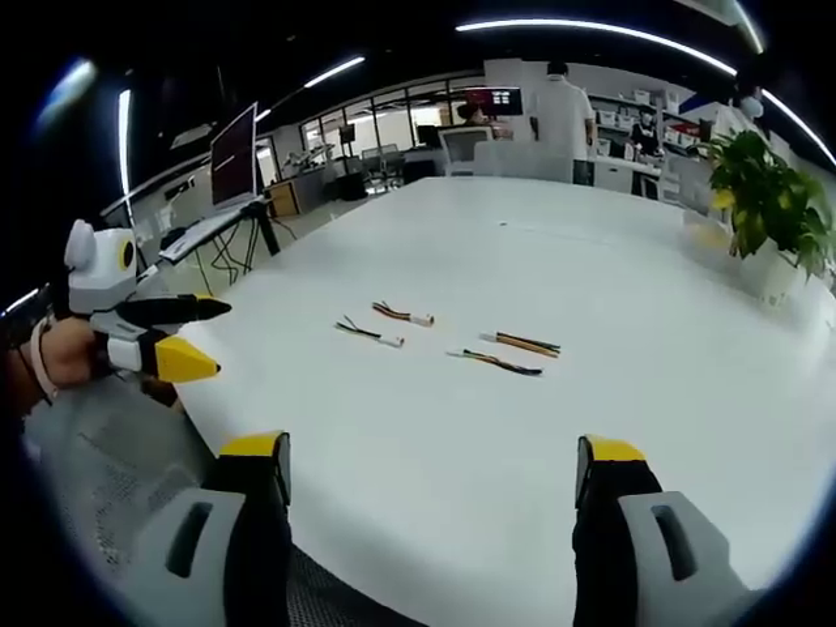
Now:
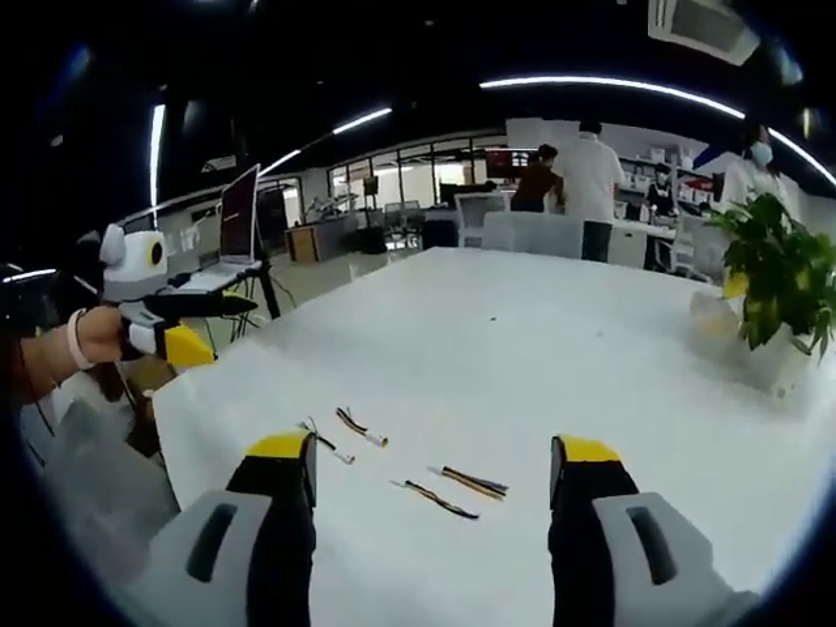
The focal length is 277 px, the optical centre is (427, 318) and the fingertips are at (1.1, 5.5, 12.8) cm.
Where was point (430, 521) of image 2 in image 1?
[493, 382]
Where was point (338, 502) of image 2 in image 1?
[393, 384]
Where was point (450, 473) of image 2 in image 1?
[504, 338]
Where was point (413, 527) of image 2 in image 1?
[481, 390]
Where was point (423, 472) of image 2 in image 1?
[477, 341]
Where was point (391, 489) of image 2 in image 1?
[447, 360]
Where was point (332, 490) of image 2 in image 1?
[387, 374]
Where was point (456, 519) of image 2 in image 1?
[519, 377]
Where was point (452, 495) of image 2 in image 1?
[511, 357]
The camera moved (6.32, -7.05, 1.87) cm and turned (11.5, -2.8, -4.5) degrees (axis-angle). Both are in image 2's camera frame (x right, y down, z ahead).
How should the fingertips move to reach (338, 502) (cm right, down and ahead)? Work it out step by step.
Match in image 1: (393, 384)
Lens distortion: too large to triangulate
Depth by eye ≈ 21.4 cm
Right of the camera ≈ -8.5 cm
Down from the camera ≈ 17.7 cm
Offset = (right, down, depth) − fingertips = (-8.5, 17.7, 21.4) − (1.1, 5.5, 12.8) = (-9.6, 12.2, 8.6) cm
Would the fingertips close on that exact spot? no
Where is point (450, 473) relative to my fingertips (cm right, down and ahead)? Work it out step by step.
Match in image 1: (504, 338)
Lens distortion: too large to triangulate
Depth by eye ≈ 24.1 cm
Right of the camera ≈ 2.2 cm
Down from the camera ≈ 15.2 cm
Offset = (right, down, depth) − fingertips = (2.2, 15.2, 24.1) − (1.1, 5.5, 12.8) = (1.1, 9.7, 11.3) cm
Would the fingertips close on that exact spot? no
